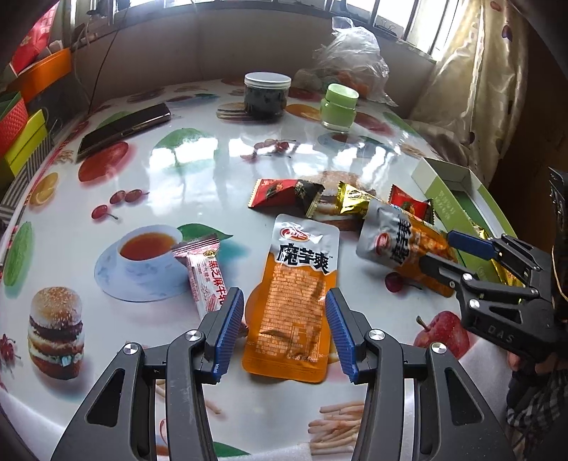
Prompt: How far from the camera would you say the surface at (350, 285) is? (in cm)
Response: 15.7

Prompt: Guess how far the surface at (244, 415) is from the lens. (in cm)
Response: 9.8

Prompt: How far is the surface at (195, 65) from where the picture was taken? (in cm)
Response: 36.7

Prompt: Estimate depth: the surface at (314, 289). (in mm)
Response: 145

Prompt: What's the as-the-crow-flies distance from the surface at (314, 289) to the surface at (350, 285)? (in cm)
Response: 3.2

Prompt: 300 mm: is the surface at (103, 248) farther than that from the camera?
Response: nope

